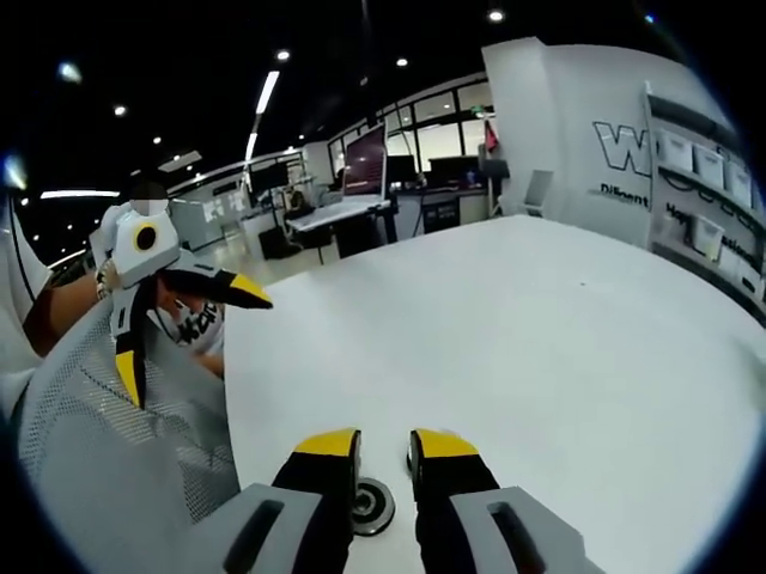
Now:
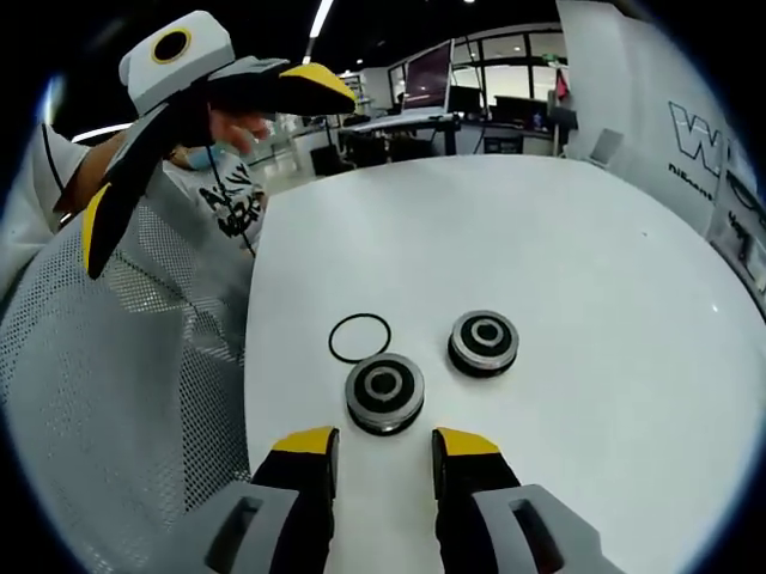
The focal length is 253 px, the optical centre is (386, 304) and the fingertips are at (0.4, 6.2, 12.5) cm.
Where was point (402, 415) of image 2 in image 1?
[381, 522]
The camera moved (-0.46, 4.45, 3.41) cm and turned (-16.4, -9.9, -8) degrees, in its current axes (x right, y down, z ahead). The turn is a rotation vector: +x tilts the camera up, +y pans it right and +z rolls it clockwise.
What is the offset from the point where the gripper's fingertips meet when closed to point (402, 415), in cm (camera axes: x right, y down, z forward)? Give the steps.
Match in image 1: (381, 522)
Lens distortion: too large to triangulate
Depth ≈ 11.5 cm
Right of the camera ≈ 0.8 cm
Down from the camera ≈ 5.5 cm
Offset = (right, down, depth) − fingertips = (0.8, 5.5, 11.5) − (0.4, 6.2, 12.5) = (0.4, -0.7, -1.0) cm
Is that point where the fingertips would close? yes
